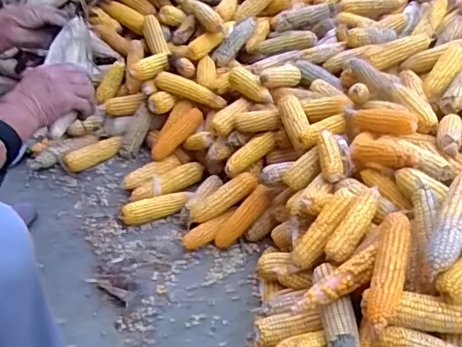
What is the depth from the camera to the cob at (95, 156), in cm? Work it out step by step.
Edges: (63, 166), (121, 144)
Actual size across the view ≈ 16.5 cm
Size in the image = √((121 - 63)² + (166 - 144)²) = 62 px
Focal length ≈ 500 px
Distance = focal length · actual size / size in the image = 500 · 16.5 / 62 = 133.1 cm
